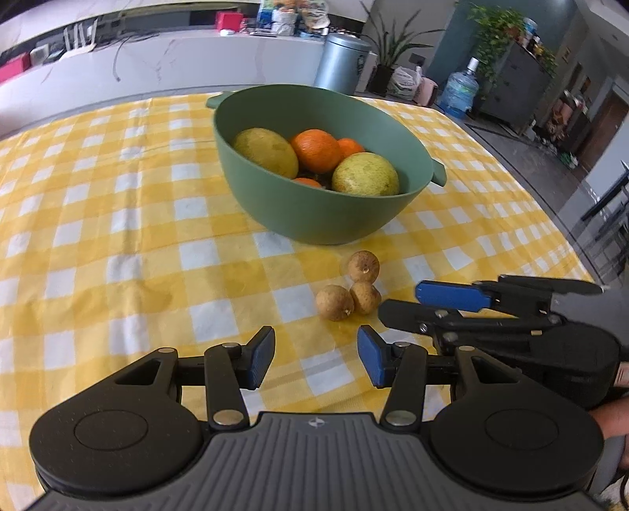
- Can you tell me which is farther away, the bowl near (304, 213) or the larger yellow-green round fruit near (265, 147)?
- The larger yellow-green round fruit is the farther one.
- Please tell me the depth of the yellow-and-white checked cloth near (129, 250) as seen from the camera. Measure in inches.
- Somewhere near 8.0 in.
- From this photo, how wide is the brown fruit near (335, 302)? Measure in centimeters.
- About 2.5 cm.
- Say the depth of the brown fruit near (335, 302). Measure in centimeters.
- I'd say 20.0 cm.
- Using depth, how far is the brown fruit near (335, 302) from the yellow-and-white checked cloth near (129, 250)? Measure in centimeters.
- It comes to 16.8 cm.
